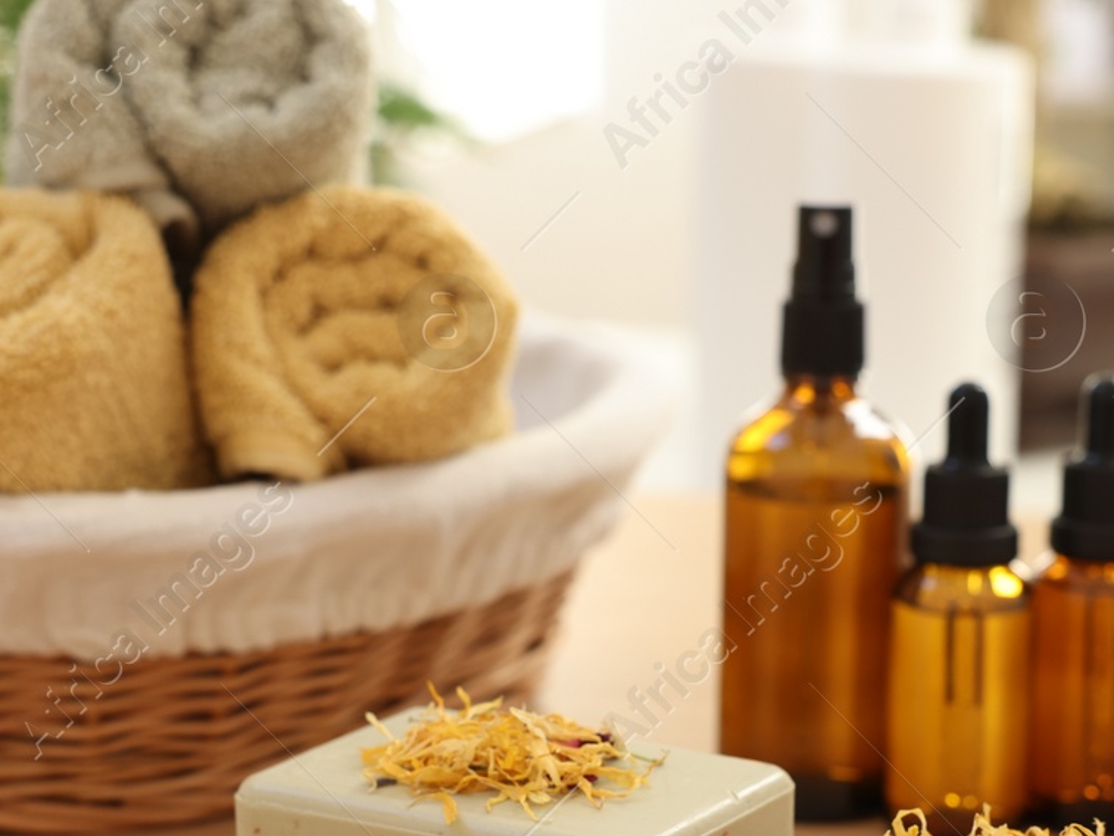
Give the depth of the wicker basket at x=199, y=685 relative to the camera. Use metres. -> It's 0.811 m away.
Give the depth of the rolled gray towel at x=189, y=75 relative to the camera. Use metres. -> It's 0.804 m away.
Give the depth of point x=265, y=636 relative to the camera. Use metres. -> It's 0.802 m away.
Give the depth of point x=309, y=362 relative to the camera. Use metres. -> It's 0.809 m away.
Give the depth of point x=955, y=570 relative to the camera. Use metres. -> It's 0.788 m away.
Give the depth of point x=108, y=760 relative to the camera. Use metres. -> It's 0.817 m away.
